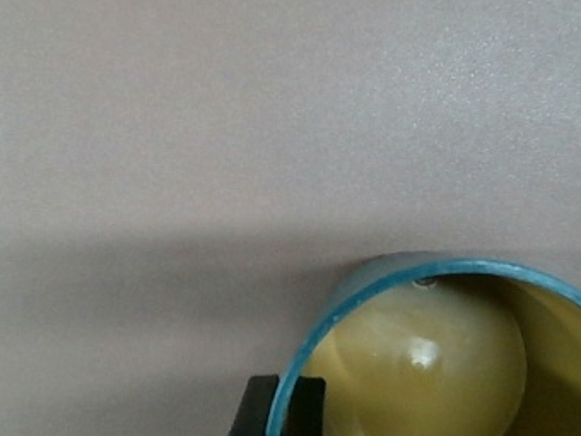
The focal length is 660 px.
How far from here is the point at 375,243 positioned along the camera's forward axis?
221 millimetres

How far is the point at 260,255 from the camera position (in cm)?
22.7

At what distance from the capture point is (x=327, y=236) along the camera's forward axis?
0.223 metres

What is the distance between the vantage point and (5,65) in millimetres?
235

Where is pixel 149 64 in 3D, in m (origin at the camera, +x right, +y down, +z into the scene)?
(-0.048, -0.053, 0.228)

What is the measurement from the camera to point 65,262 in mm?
237

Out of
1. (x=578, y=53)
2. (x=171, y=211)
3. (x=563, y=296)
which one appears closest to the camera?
(x=563, y=296)

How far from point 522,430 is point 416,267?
0.093m

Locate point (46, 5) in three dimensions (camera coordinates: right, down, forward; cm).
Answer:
(-8.5, -7.5, 23.1)

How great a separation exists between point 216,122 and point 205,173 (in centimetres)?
1.8

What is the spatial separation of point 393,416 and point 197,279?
79 mm

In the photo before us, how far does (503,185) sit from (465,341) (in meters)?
0.052

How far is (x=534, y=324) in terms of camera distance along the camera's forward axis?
193 millimetres

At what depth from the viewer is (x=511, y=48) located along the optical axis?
210 mm

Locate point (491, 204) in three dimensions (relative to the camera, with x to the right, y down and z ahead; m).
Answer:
(0.066, -0.005, 0.215)

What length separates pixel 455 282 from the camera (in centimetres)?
20.7

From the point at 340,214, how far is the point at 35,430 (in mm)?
133

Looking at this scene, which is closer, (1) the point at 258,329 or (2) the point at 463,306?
(2) the point at 463,306

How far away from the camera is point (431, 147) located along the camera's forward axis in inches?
8.50

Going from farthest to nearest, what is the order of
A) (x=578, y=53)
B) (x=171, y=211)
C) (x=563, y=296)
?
(x=171, y=211) → (x=578, y=53) → (x=563, y=296)

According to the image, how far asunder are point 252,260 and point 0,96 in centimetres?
10.7

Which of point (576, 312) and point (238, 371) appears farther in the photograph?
point (238, 371)

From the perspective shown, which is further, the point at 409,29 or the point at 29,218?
the point at 29,218
